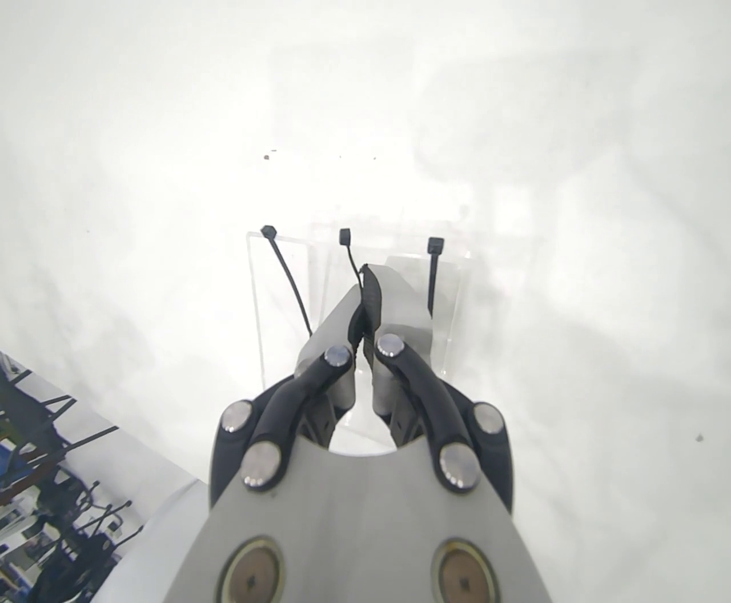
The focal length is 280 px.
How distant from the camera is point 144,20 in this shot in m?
0.13

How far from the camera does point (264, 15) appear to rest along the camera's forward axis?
110 mm

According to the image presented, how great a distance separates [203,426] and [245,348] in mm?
133

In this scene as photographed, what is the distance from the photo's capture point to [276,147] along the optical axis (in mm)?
130

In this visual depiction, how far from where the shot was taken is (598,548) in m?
0.15

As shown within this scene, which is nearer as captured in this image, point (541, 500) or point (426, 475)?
point (426, 475)

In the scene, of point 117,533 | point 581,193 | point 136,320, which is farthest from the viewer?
point 117,533

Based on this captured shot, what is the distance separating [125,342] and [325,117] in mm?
295

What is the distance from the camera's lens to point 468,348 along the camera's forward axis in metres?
0.14

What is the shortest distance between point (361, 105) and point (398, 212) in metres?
0.05

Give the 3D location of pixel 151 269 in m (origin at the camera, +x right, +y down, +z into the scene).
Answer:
(-0.174, -0.016, 0.201)

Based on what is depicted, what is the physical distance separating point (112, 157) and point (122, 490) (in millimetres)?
4624

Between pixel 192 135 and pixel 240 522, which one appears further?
pixel 192 135

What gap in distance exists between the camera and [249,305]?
6.98 inches

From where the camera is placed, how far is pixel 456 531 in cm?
4.8

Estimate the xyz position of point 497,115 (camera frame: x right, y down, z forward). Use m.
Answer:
(0.048, -0.066, 0.097)

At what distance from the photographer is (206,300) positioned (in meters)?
0.19

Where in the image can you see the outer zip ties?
(289, 277)

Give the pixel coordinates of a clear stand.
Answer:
(257, 298)
